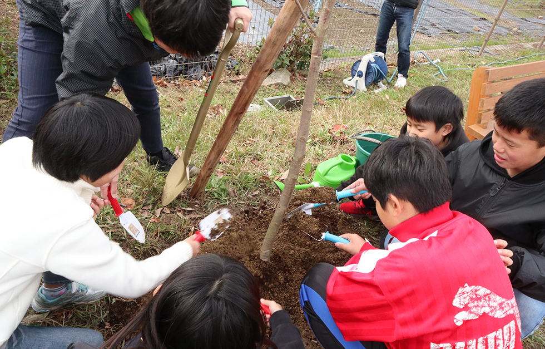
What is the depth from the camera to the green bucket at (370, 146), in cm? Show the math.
Edges: (355, 166), (392, 135)
Physical size across the line of sight ≈ 37.3 cm
Size in the image = √((392 - 355)² + (166 - 135)²) = 48 px
Focal length ≈ 340 px
Depth = focal length × physical size / size in the image = 340 × 37.3 / 48 = 264.2 cm
